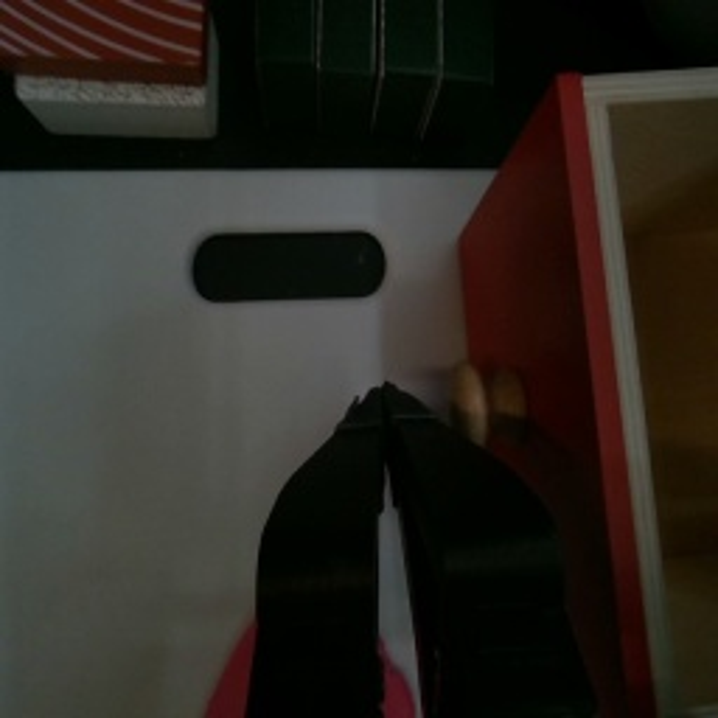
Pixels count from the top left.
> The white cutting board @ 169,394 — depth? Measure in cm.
18.6 cm
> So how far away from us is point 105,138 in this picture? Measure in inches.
7.7 in
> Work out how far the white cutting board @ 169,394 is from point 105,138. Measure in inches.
3.6 in
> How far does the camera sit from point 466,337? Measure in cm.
19.8 cm
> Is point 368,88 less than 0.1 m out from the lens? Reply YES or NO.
NO
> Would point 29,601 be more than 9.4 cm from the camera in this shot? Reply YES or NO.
YES
